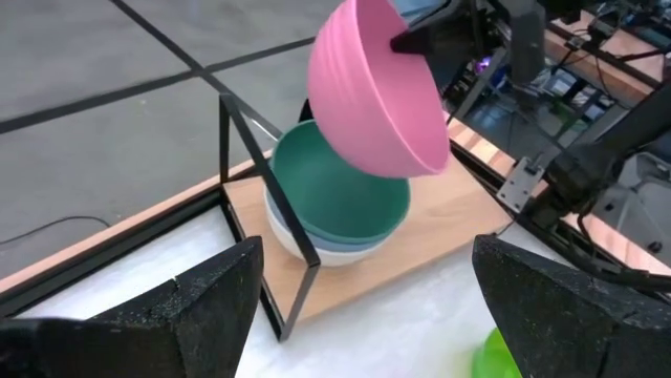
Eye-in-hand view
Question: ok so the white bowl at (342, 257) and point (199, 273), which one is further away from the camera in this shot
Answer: white bowl at (342, 257)

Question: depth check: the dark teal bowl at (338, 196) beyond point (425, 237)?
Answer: No

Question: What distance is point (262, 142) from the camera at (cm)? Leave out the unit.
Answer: 169.8

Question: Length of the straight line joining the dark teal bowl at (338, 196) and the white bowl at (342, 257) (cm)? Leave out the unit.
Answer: 6.9

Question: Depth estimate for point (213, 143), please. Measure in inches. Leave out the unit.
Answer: 64.1

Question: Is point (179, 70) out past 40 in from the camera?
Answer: Yes

